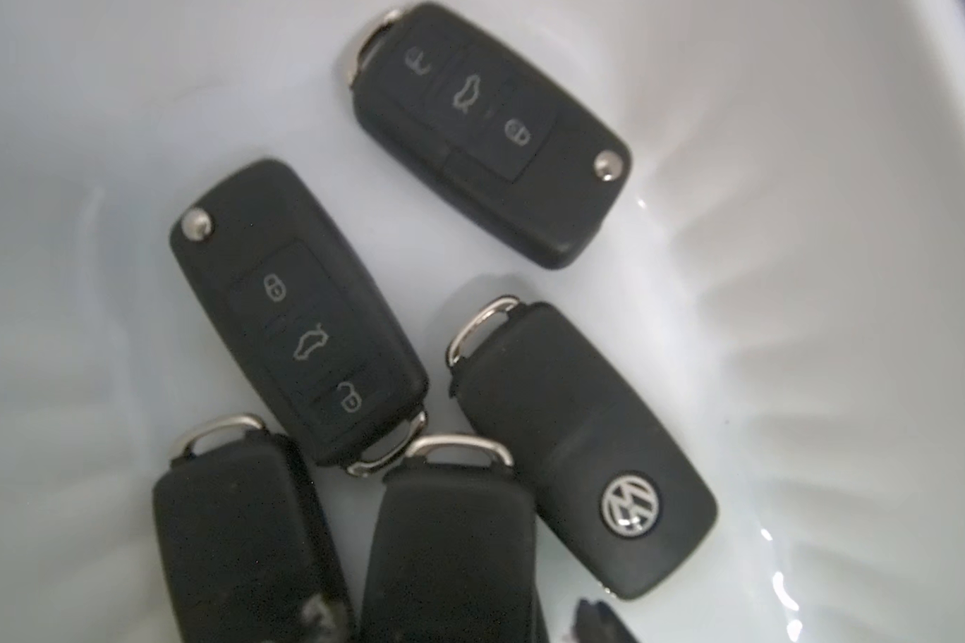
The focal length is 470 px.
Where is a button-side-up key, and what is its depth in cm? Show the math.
Location: (296, 309)
Edges: (216, 185), (382, 439)
Span in the image = sqrt((382 - 216)**2 + (439 - 185)**2) = 303 px
Real span ~ 6.3 cm
Distance from the camera = focal length * real span / span in the image = 470 * 6.3 / 303 = 9.8 cm
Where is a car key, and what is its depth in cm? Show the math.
Location: (442, 571)
Edges: (360, 616), (542, 626)
Span in the image = sqrt((542 - 360)**2 + (626 - 616)**2) = 182 px
Real span ~ 3.6 cm
Distance from the camera = focal length * real span / span in the image = 470 * 3.6 / 182 = 9.3 cm
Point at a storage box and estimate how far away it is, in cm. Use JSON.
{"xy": [964, 237], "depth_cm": 6.5}
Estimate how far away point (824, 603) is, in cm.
11.5
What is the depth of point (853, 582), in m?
0.106
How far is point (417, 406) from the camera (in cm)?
10.6
